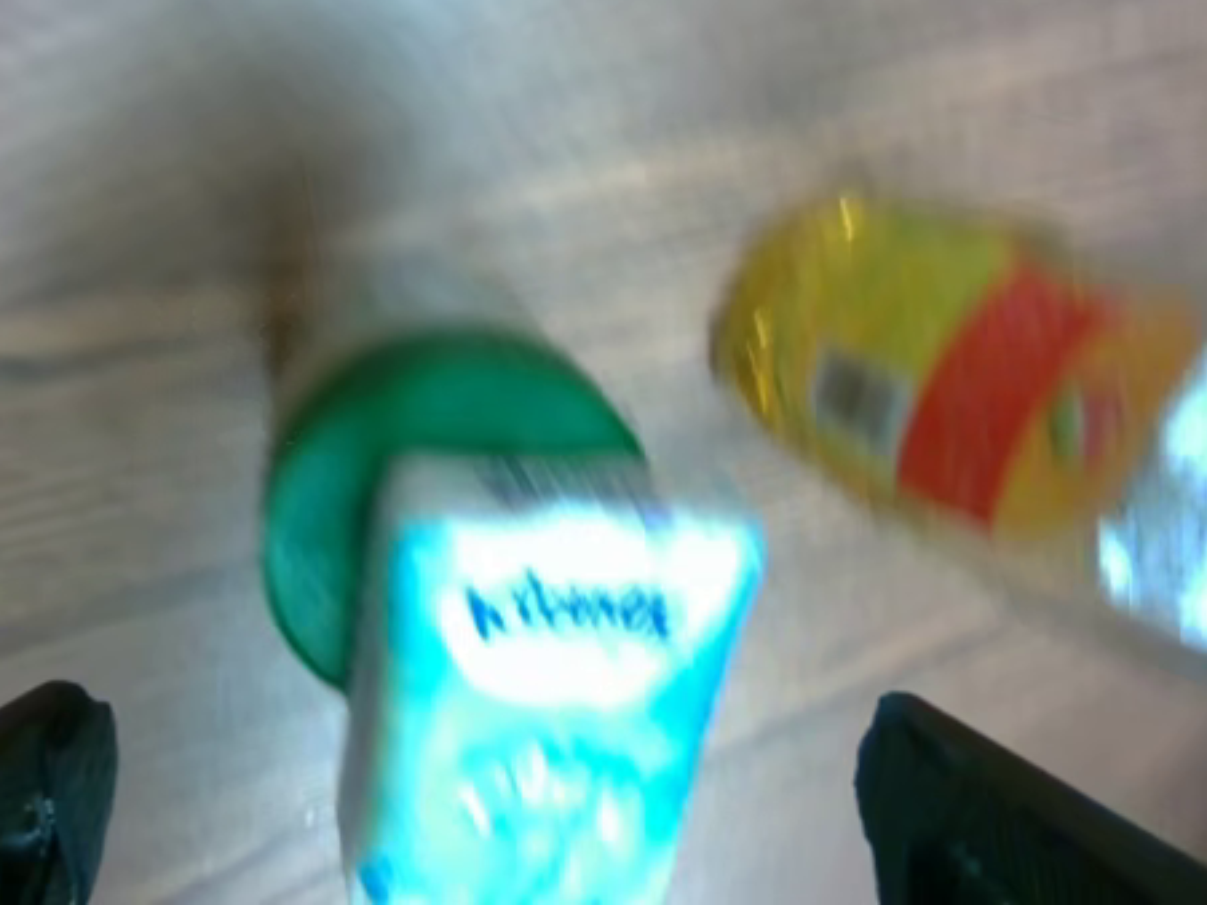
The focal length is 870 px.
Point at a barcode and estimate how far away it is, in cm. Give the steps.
Location: (857, 392)
Edges: (846, 433), (871, 365)
Span in pixels = √((871 − 846)² + (433 − 365)²) = 72 px
Actual span ≈ 1.4 cm
Distance = focal length × actual span ÷ span in pixels = 870 × 1.4 ÷ 72 = 16.9 cm
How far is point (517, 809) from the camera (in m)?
0.122
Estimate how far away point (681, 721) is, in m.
0.123
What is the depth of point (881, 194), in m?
0.220
